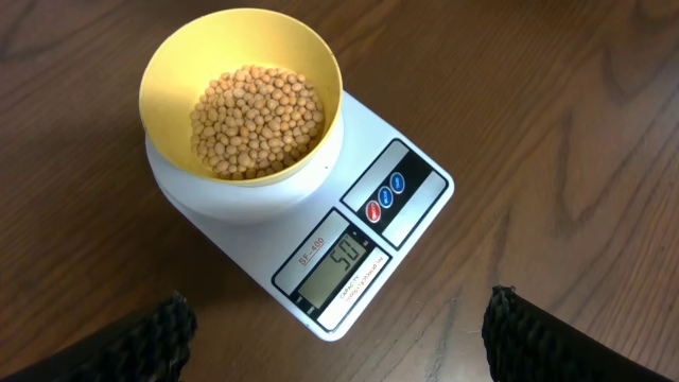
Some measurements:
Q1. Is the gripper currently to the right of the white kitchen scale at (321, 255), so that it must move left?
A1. Yes

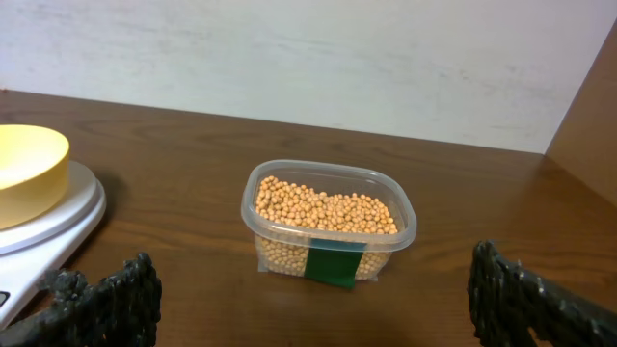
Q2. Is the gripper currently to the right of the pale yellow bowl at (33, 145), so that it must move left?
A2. Yes

